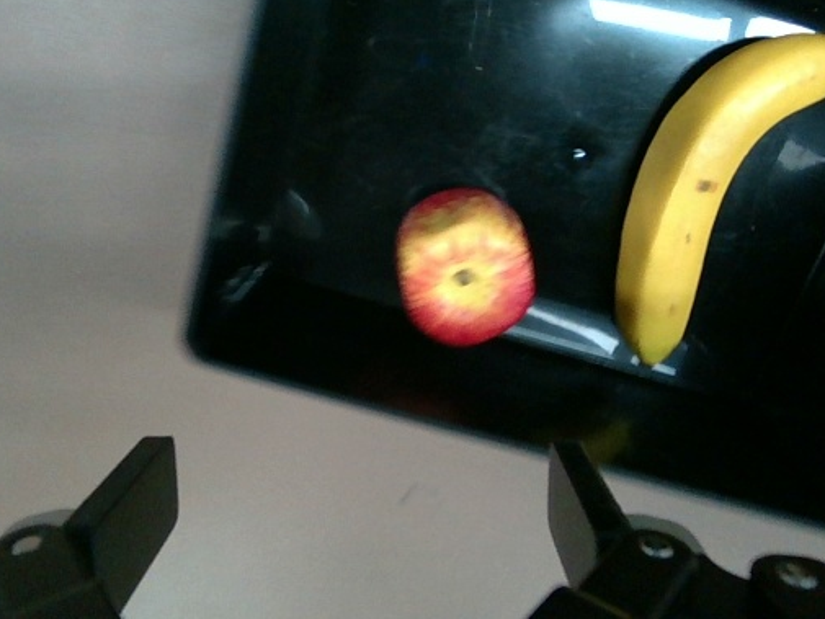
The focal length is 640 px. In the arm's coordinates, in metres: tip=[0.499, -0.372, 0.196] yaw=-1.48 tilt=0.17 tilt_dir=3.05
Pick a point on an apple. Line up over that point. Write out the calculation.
Apple: at (464, 252)
Going straight down, the gripper lands at: (394, 255)
Offset right in the picture ≈ 0.035 m
Offset up in the picture ≈ 0.021 m
Picture right, in the arm's axes = (cos(yaw), sin(yaw)) = (cos(-1.48), sin(-1.48)) = (0.091, -0.996)
Picture up, in the arm's axes = (-sin(yaw), cos(yaw)) = (0.996, 0.091)
Move = offset right × picture right + offset up × picture up = 0.035 × (0.091, -0.996) + 0.021 × (0.996, 0.091) = (0.024, -0.033) m
Goal = tip + move = (0.499, -0.372) + (0.024, -0.033) = (0.523, -0.405) m
Distance to move = √(0.024² + (-0.033)²) = 0.041 m
Lined up before moving (within 0.02 m)? 0.041 ≥ 0.02, so no
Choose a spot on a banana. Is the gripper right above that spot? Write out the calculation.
Banana: at (773, 79)
Going straight down, the gripper lands at: (394, 255)
Offset right in the picture ≈ 0.180 m
Offset up in the picture ≈ 0.094 m
Picture right, in the arm's axes = (cos(yaw), sin(yaw)) = (cos(-1.48), sin(-1.48)) = (0.091, -0.996)
Picture up, in the arm's axes = (-sin(yaw), cos(yaw)) = (0.996, 0.091)
Move = offset right × picture right + offset up × picture up = 0.180 × (0.091, -0.996) + 0.094 × (0.996, 0.091) = (0.110, -0.171) m
Goal = tip + move = (0.499, -0.372) + (0.110, -0.171) = (0.609, -0.543) m
Distance to move = √(0.110² + (-0.171)²) = 0.203 m
Lined up (within 0.02 m)? 0.203 ≥ 0.02, so no
